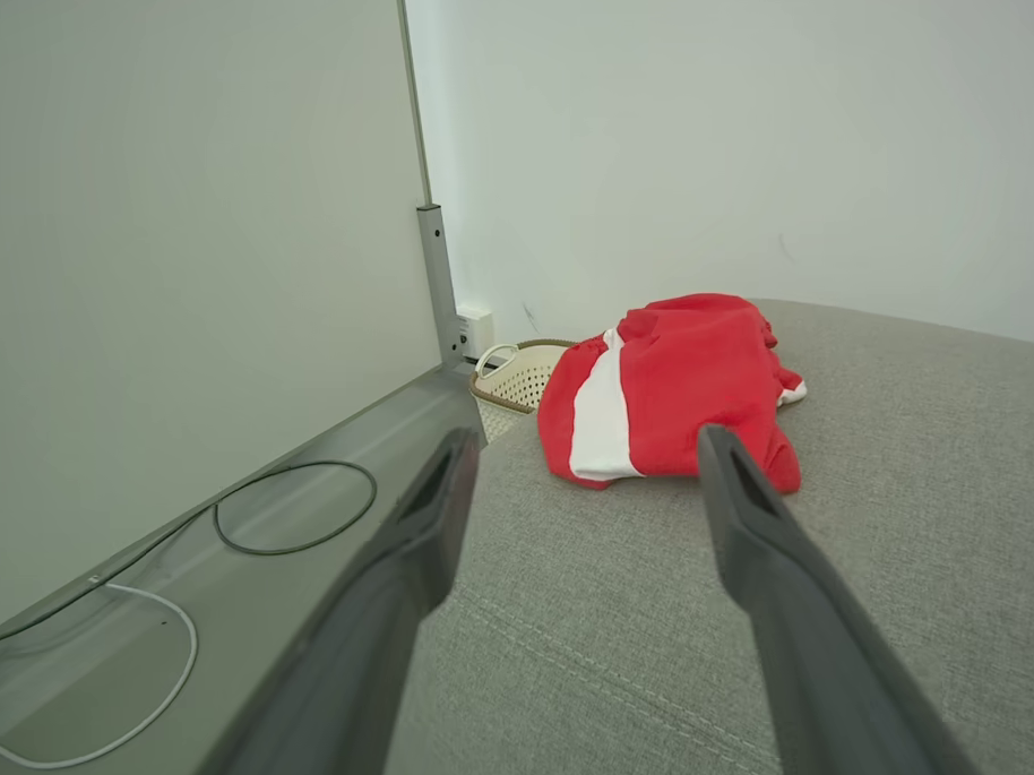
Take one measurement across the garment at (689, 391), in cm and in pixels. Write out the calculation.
Physical span ~ 17.5 cm
Endpoints: (546, 388), (805, 394)
Span in the image = sqrt((805 - 546)**2 + (394 - 388)**2) = 259 px
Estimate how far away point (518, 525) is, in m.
0.306
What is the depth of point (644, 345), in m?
0.368
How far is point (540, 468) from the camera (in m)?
0.342
